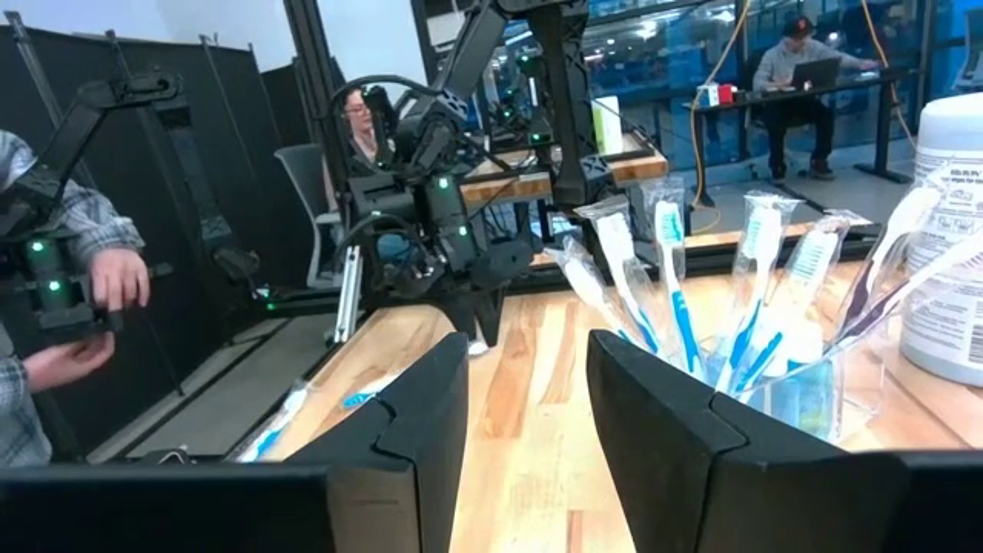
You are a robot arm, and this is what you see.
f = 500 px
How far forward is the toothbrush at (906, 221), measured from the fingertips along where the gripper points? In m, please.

0.21

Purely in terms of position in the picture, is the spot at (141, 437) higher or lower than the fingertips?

lower

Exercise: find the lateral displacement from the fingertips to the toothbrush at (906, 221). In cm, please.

25 to the right

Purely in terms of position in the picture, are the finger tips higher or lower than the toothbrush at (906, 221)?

lower

